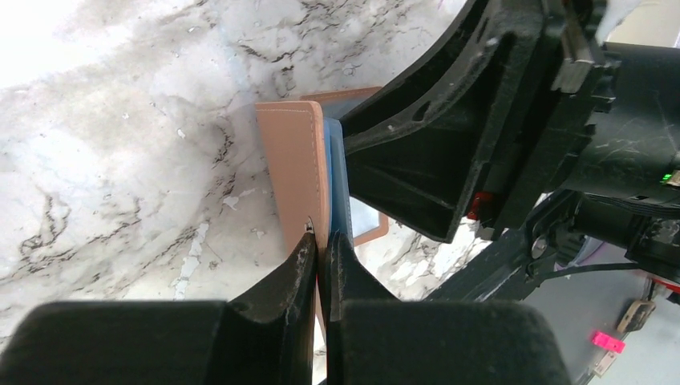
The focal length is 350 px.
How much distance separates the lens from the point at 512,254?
0.380 metres

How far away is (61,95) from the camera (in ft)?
0.449

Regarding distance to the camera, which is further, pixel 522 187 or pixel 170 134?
pixel 170 134

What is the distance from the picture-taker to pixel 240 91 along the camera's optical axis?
174mm

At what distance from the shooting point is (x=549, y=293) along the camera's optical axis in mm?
470

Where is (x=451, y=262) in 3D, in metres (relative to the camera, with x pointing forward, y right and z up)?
(0.323, 0.101, -0.062)

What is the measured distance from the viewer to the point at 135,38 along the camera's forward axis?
5.68 inches

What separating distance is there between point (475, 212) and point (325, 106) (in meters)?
0.101

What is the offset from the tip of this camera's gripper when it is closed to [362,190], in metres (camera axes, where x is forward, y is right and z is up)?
(0.023, 0.017, 0.022)

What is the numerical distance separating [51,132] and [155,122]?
0.038 meters

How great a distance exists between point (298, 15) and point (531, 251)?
35.4 cm

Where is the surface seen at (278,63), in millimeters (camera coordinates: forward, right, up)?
(180, -34, 69)

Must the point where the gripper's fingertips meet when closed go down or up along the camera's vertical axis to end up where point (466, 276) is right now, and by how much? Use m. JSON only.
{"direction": "down", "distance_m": 0.061}

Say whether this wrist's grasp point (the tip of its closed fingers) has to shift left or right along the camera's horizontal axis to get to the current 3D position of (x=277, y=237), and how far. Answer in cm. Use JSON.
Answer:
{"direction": "left", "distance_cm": 3.3}

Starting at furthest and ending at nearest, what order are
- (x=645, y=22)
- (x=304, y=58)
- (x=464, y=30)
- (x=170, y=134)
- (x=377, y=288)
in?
(x=645, y=22), (x=304, y=58), (x=170, y=134), (x=464, y=30), (x=377, y=288)

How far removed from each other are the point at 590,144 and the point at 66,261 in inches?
8.58

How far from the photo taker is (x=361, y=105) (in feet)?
0.593

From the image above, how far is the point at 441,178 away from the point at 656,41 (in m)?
0.451

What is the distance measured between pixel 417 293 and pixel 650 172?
21.7 cm

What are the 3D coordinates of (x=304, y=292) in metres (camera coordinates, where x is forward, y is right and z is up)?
(0.084, -0.010, -0.023)

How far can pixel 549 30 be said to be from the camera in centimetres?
8.8

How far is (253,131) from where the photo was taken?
7.24 inches

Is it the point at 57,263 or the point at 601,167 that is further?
the point at 57,263

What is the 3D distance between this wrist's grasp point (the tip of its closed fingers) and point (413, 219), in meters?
0.043

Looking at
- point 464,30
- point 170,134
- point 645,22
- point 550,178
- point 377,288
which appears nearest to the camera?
point 377,288

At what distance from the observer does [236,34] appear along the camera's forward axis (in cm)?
16.5

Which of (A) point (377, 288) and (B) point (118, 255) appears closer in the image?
(A) point (377, 288)
